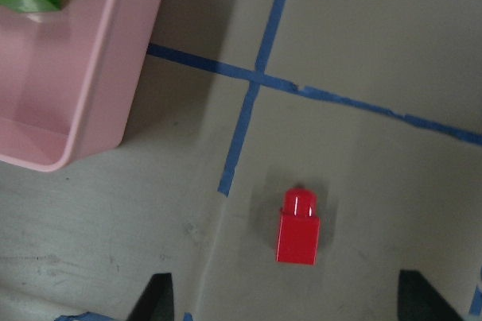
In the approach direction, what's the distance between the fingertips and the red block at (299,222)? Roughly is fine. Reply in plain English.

The red block at (299,222) lies ahead of the gripper tips, along the gripper axis, by 0.13 metres.

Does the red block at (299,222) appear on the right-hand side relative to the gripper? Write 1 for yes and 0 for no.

1

